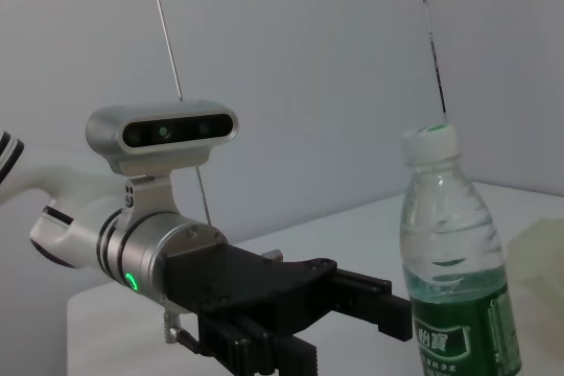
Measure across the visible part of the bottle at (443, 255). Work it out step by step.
Real size ≈ 5.8 cm
Edges: (402, 263), (500, 246)
Size in the image = √((500 - 402)² + (263 - 246)²) = 99 px
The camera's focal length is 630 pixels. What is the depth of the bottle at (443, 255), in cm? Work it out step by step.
Distance from the camera = focal length × real size / size in the image = 630 × 5.8 / 99 = 36.9 cm
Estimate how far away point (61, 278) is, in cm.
85.0
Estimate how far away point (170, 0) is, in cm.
87.3
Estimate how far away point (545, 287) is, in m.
0.437
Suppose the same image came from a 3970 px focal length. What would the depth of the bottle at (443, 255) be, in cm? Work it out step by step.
Distance from the camera = focal length × real size / size in the image = 3970 × 5.8 / 99 = 232.6 cm
